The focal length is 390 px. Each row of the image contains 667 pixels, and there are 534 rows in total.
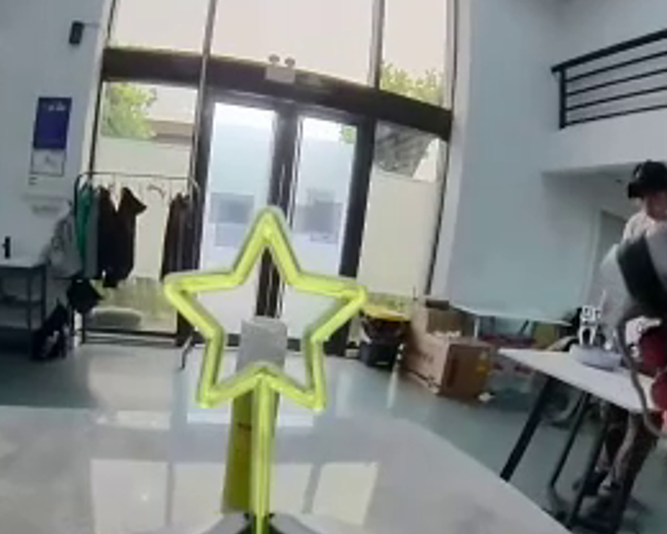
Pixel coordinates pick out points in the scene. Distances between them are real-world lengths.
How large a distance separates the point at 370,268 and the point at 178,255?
1.97 metres

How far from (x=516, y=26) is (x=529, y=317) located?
10.558ft

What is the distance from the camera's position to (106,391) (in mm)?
2139

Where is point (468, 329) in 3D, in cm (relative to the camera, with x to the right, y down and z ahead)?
(129.0, 57.3, 365.2)

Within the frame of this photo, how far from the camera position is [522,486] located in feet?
6.05

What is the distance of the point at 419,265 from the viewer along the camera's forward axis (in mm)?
4221

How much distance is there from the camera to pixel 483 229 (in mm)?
4062

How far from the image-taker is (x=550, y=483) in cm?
179.2

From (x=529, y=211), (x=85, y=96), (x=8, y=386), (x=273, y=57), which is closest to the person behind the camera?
(x=8, y=386)

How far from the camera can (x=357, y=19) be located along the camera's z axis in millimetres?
3773

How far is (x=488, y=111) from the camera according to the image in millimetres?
4000

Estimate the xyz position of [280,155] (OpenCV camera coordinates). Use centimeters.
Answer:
(-47.2, -106.0, 360.7)

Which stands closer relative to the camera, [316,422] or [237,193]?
[316,422]

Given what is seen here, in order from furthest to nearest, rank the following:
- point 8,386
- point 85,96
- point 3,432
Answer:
point 85,96 > point 8,386 > point 3,432

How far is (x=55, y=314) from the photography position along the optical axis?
248.7cm

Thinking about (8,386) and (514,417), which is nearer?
(8,386)

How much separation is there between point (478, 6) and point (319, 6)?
1.75m

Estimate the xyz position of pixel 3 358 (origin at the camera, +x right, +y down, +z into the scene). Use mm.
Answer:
(-2521, 648, 2243)

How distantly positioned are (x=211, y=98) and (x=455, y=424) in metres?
3.38

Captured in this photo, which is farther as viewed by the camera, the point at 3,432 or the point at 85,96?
the point at 85,96

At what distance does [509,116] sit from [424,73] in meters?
1.01

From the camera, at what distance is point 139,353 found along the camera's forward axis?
3.01m

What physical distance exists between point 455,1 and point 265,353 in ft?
16.64
